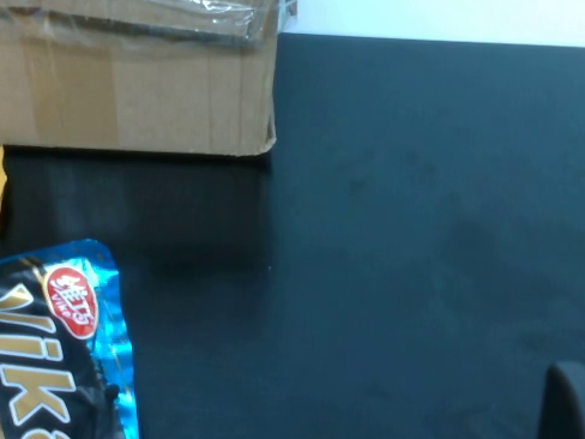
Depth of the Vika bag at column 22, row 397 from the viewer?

Roughly 0.297m

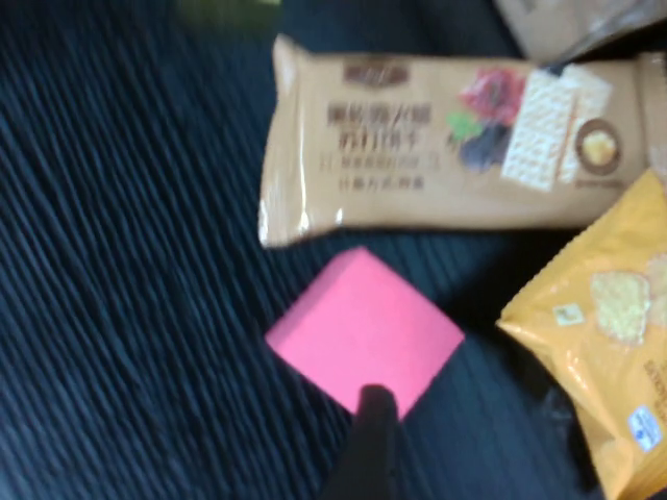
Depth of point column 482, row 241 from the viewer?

Roughly 0.193m

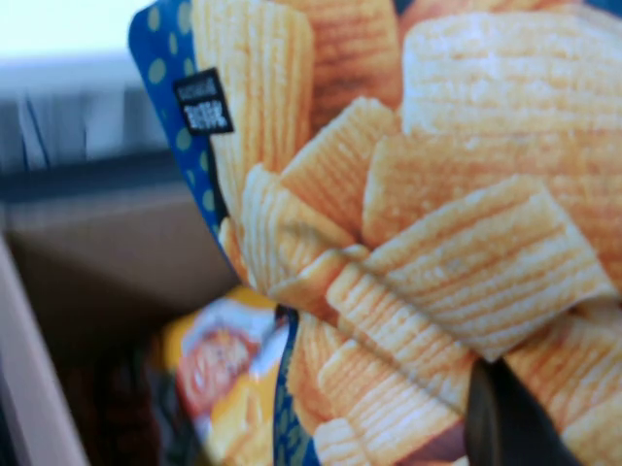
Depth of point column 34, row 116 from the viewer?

Roughly 0.418m

